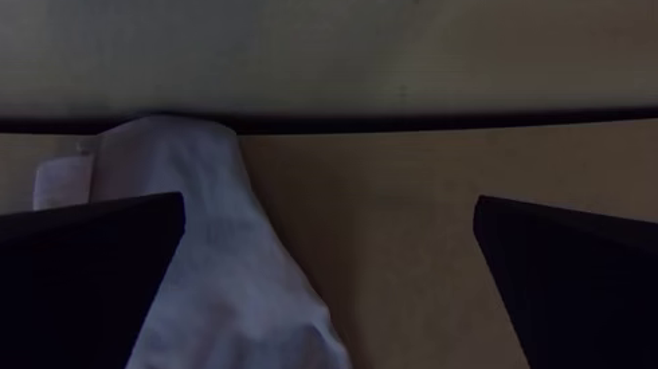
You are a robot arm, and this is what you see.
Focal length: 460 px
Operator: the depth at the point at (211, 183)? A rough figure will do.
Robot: 9 inches
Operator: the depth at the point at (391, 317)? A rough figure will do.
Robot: 9 inches
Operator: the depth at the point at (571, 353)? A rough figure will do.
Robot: 3 inches
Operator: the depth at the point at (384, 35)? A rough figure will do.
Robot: 8 inches
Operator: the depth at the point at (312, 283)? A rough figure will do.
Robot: 9 inches
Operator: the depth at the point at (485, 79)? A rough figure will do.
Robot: 9 inches
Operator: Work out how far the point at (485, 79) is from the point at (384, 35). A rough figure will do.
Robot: 3 inches
